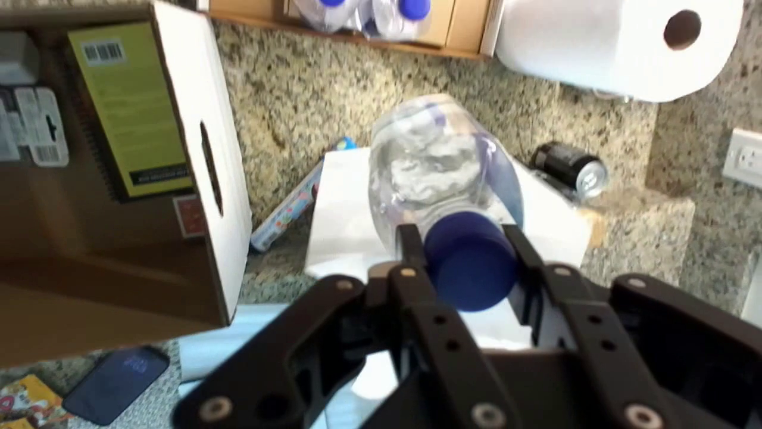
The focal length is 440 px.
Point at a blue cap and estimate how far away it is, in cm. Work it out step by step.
Pixel: (469, 251)
Opposite edges: (451, 214), (490, 307)
Apparent size = √((490 - 451)² + (307 - 214)²) = 101 px
Real size ≈ 3.5 cm
Distance = focal length × real size / apparent size = 440 × 3.5 / 101 = 15.2 cm
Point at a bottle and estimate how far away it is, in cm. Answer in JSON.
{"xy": [443, 185], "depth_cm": 18.8}
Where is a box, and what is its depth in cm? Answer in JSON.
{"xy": [112, 285], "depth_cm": 58.5}
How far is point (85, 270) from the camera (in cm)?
62.3
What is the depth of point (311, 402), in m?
0.101
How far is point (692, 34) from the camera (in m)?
0.440
